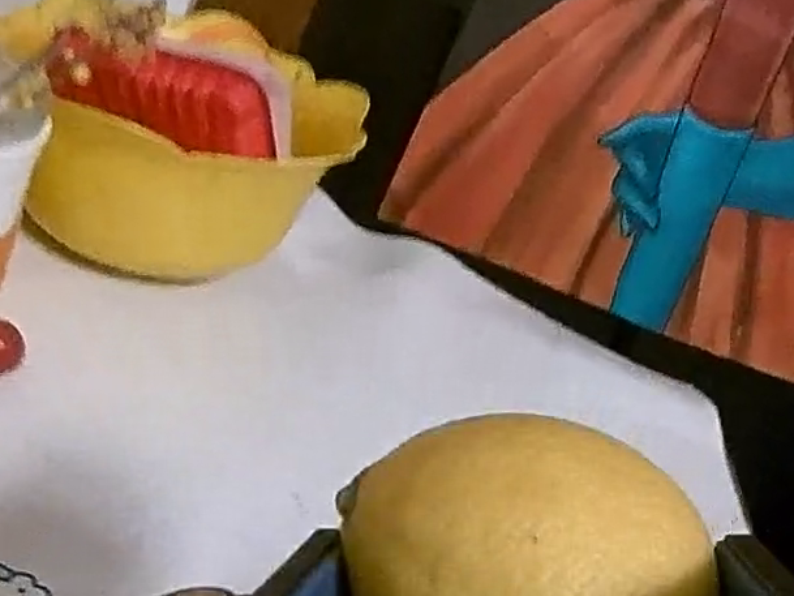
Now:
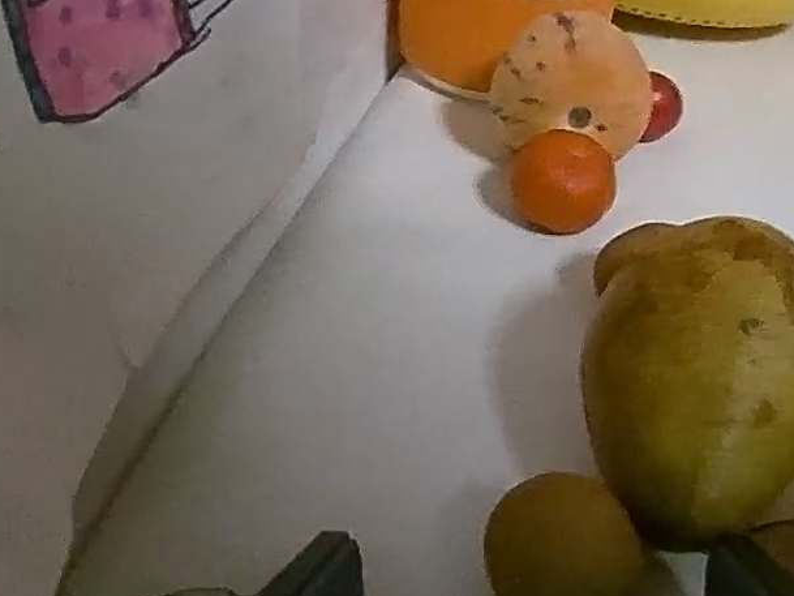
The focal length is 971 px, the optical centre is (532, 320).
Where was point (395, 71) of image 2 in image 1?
out of view
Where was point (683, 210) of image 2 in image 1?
out of view
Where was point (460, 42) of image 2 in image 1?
out of view
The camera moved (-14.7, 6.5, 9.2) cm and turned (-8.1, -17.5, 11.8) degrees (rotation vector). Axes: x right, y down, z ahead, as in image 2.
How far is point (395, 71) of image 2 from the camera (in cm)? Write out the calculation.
In image 1: out of view, so can't triangulate
Depth: about 35.0 cm
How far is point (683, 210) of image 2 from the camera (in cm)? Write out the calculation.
In image 1: out of view, so can't triangulate
Depth: about 29.5 cm
